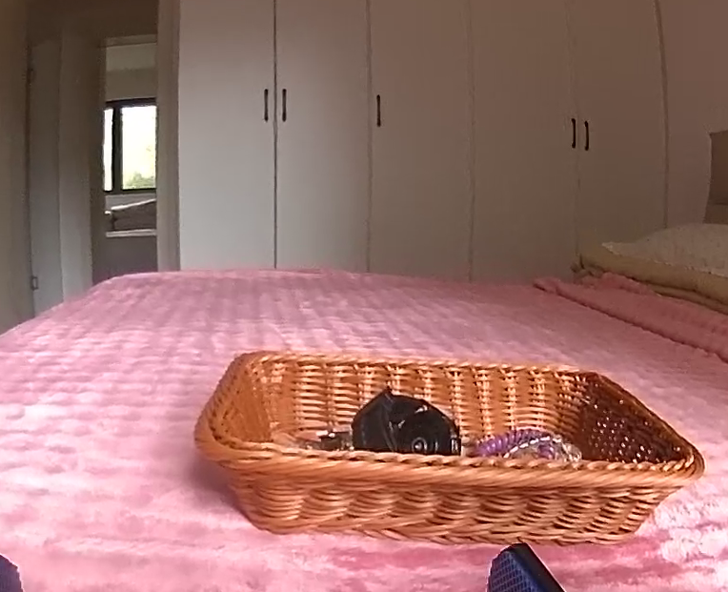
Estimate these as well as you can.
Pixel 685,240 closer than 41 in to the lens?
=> No
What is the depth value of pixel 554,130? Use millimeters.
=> 2293 mm, roughly.
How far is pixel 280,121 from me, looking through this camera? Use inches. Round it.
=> The depth is 84 in.
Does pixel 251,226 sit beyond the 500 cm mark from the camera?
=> No
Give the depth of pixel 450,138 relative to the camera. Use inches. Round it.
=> Close to 88 in.
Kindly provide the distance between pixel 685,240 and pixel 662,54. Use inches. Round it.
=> Straight line: 57 in.
